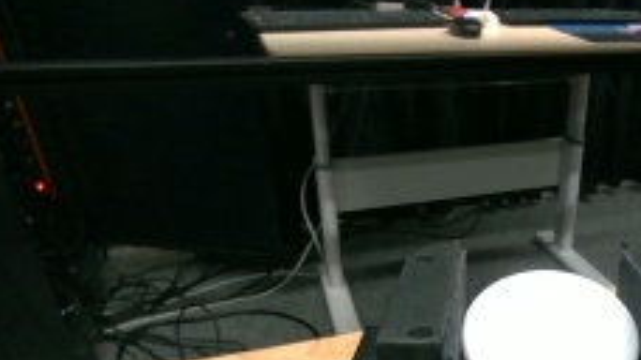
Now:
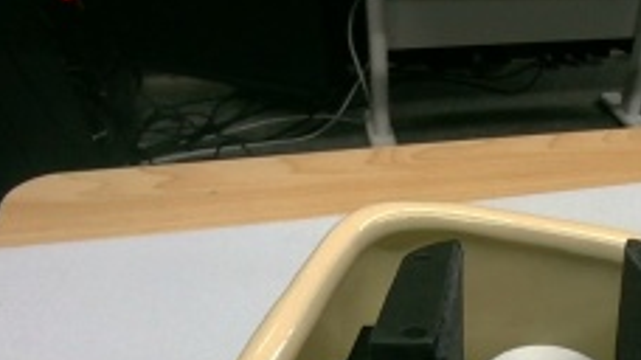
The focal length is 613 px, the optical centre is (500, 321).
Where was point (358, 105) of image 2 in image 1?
[313, 260]
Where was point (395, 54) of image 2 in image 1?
[344, 214]
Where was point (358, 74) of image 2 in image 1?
[311, 234]
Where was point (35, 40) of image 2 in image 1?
[12, 235]
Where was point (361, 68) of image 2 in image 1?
[313, 229]
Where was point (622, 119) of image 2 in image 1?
[557, 254]
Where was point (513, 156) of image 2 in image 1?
hidden
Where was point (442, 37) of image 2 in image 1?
[387, 198]
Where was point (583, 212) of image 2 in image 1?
out of view
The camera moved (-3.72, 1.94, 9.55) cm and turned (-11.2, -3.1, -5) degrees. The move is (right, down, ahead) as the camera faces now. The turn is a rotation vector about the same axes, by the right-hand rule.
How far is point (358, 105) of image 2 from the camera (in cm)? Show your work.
Match in image 1: (313, 260)
Lens distortion: small
Corrected for the turn = (313, 260) rotated by (11.2, 3.1, 5) degrees = (353, 122)
Shift in y = 122 − 105 = 17 px
Pixels from centre = 122 − 321 = -199 px
Depth = (focal length × move down − pixels from centre × move ahead) / shift = (613 × 1.94 − (-199) × 9.55) / 17 = (1189.22 − (-1900.45)) / 17 = 3089.67 / 17 = 181.7 cm
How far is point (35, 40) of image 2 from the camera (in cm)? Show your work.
Match in image 1: (12, 235)
Lens distortion: small
Corrected for the turn = (12, 235) rotated by (11.2, 3.1, 5) degrees = (54, 72)
Shift in y = 72 − 40 = 32 px
Pixels from centre = 72 − 321 = -249 px
Depth = (focal length × move down − pixels from centre × move ahead) / shift = (613 × 1.94 − (-249) × 9.55) / 32 = (1189.22 − (-2377.95)) / 32 = 3567.17 / 32 = 111.5 cm
